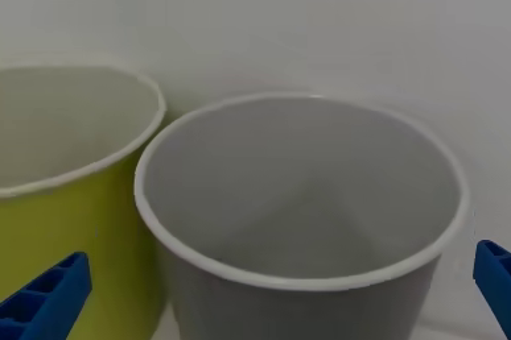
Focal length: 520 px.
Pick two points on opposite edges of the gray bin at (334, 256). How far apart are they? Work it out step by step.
True size ≈ 17.5 cm
Edges: (177, 318), (455, 236)
Size in the image = √((455 - 177)² + (318 - 236)²) = 290 px
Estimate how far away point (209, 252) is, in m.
0.418
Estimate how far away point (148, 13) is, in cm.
43.0
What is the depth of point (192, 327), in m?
0.310
